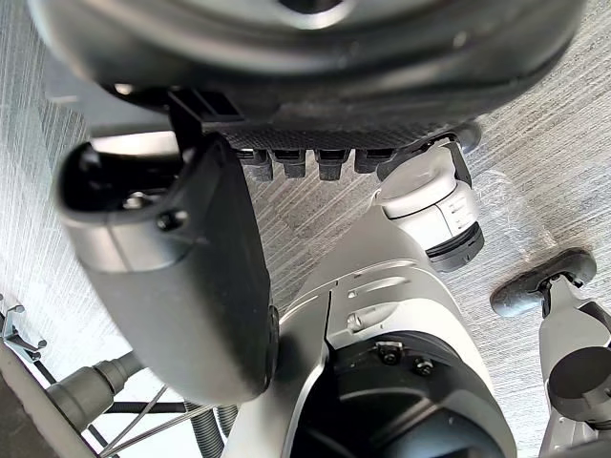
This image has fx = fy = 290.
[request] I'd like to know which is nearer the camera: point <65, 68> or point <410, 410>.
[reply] point <65, 68>
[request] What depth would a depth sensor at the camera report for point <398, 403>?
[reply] approximately 96 millimeters
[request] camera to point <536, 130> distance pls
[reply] approximately 524 millimeters
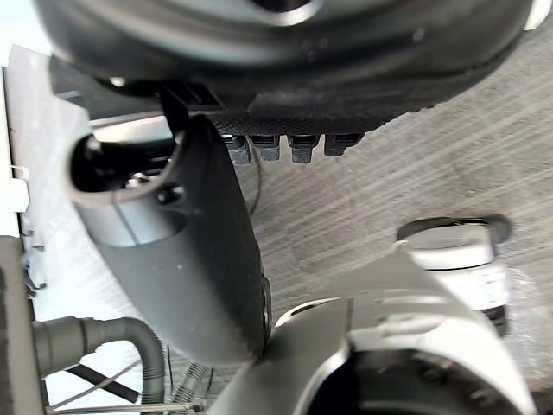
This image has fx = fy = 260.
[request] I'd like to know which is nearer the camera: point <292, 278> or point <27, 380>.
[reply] point <27, 380>
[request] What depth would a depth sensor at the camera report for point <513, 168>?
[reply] approximately 497 millimeters
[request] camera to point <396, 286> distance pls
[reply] approximately 153 millimeters
